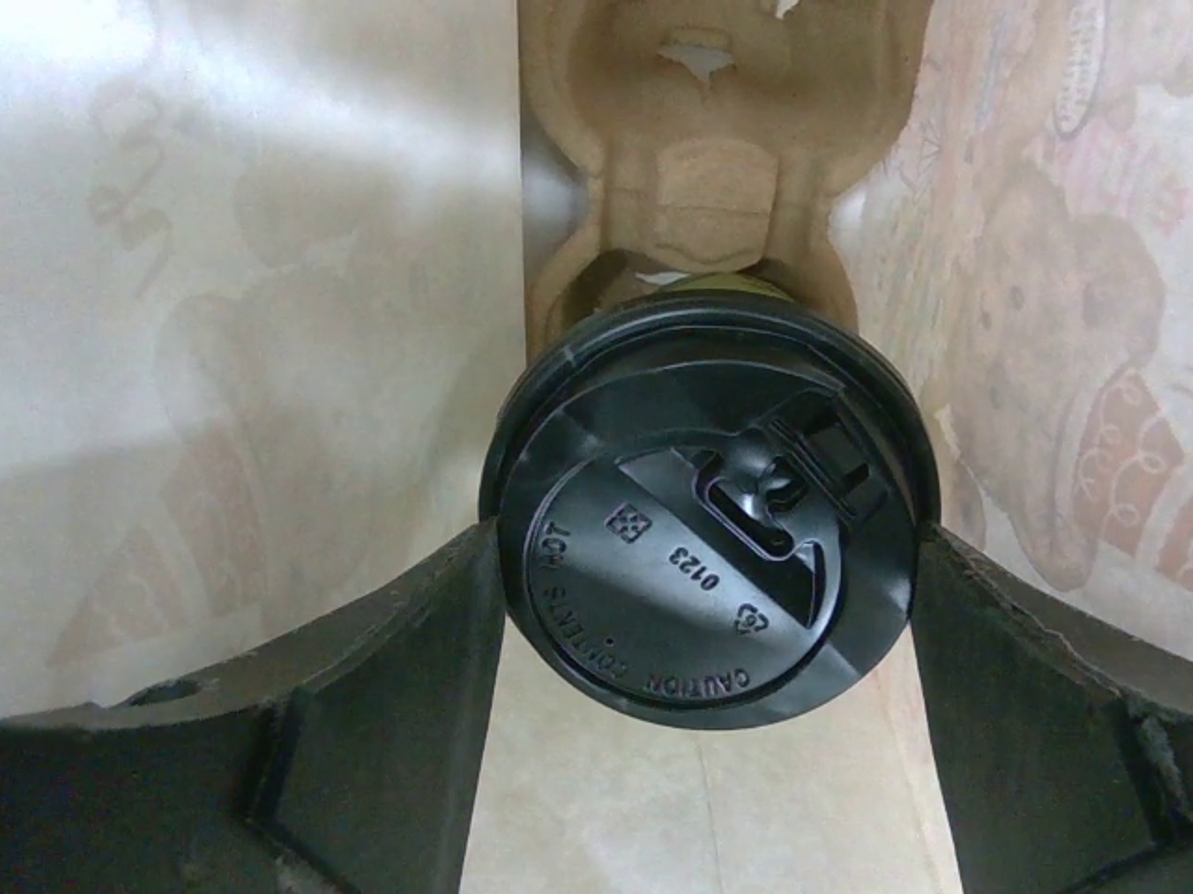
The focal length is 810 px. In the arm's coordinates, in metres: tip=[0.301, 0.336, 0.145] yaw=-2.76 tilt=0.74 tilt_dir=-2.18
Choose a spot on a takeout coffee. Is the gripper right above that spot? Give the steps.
Takeout coffee: pixel (711, 513)
Going straight down, the gripper lands at: (708, 540)
Offset right in the image ≈ -0.003 m
Offset up in the image ≈ 0.011 m
Image right, in the arm's axes = (cos(yaw), sin(yaw)) = (cos(-2.76), sin(-2.76)) = (-0.928, -0.372)
Image up, in the arm's axes = (-sin(yaw), cos(yaw)) = (0.372, -0.928)
Move = offset right × image right + offset up × image up = -0.003 × (-0.928, -0.372) + 0.011 × (0.372, -0.928) = (0.007, -0.009) m
New position = tip + move = (0.301, 0.336) + (0.007, -0.009) = (0.308, 0.327) m
Distance to move = √(0.007² + (-0.009)²) = 0.011 m
Lined up (within 0.02 m)? 0.011 < 0.02, so yes
